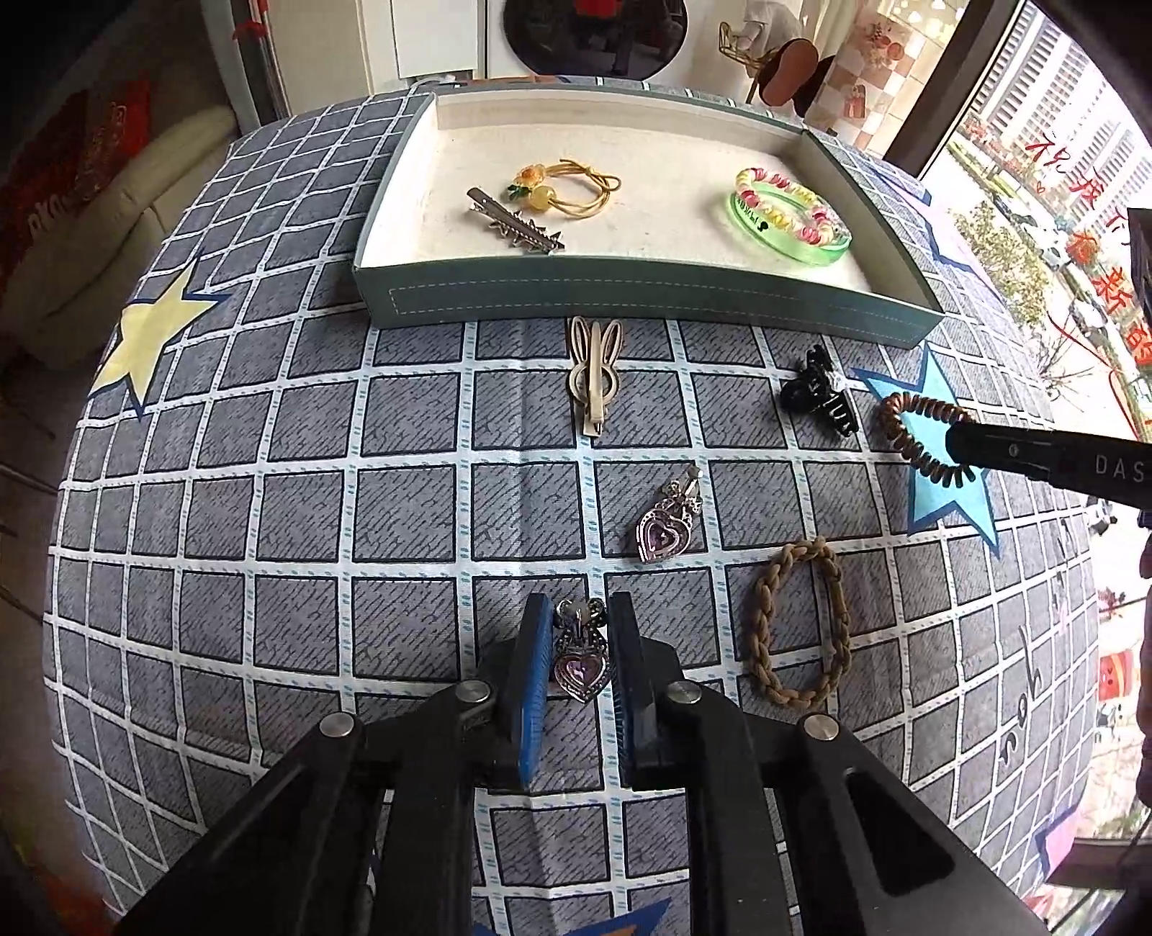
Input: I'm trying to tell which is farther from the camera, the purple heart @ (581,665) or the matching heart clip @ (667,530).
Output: the matching heart clip
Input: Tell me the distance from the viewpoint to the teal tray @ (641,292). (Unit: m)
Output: 0.165 m
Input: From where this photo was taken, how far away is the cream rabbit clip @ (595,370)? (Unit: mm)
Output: 167 mm
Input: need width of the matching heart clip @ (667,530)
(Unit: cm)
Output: 1.6 cm
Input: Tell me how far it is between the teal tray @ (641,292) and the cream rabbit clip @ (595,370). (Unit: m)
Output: 0.038 m
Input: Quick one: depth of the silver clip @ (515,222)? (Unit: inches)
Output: 7.2 in
